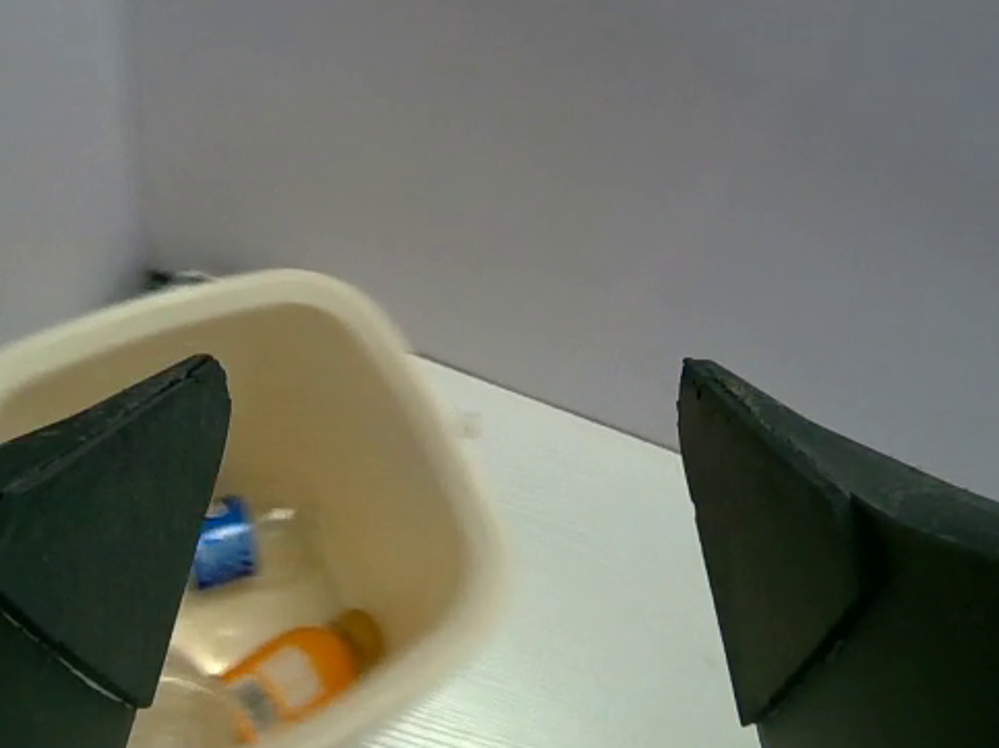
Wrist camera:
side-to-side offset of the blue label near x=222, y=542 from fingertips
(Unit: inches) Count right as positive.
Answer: -6.3
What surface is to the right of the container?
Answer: It is a flat white surface next to a grey wall.
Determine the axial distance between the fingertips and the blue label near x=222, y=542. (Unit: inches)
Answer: 4.7
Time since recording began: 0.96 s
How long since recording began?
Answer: 0.96 s
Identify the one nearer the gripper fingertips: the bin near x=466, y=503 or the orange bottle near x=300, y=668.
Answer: bin
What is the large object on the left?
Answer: A cream plastic bin
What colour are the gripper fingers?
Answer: Black
